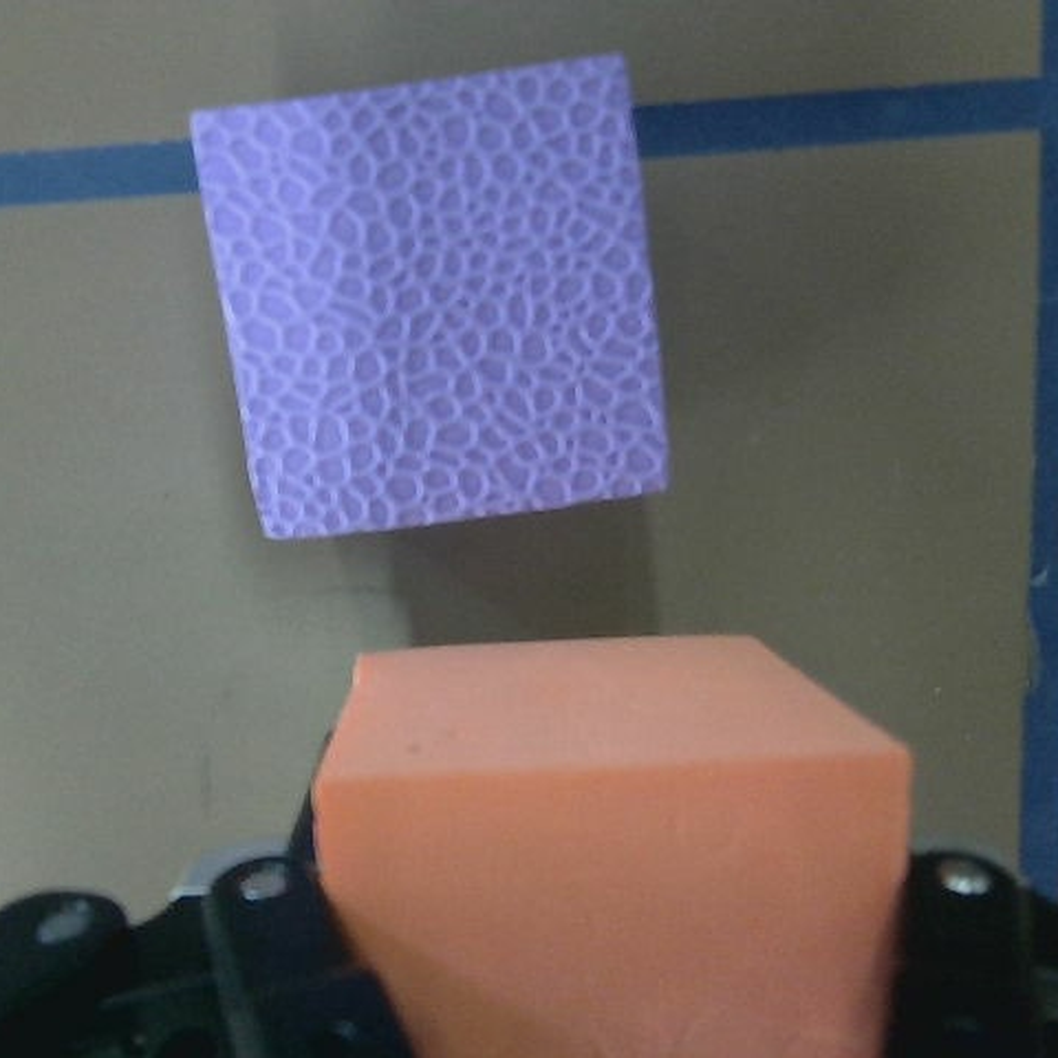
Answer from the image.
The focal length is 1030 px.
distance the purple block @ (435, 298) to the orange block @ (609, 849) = 2.9 in
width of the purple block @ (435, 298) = 2.3 in
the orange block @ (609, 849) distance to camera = 4.1 in
